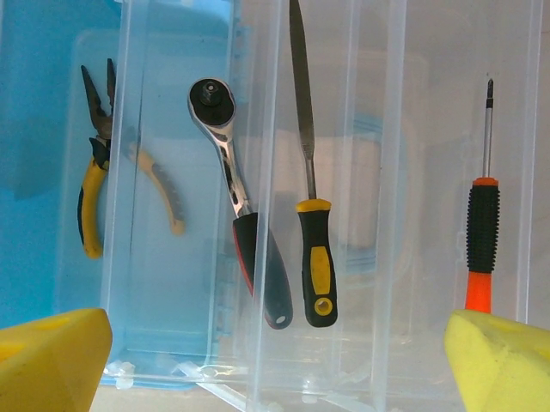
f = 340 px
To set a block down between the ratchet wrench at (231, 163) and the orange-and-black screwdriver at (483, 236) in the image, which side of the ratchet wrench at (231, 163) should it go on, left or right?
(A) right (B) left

A

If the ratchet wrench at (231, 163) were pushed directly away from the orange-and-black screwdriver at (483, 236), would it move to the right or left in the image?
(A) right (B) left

B

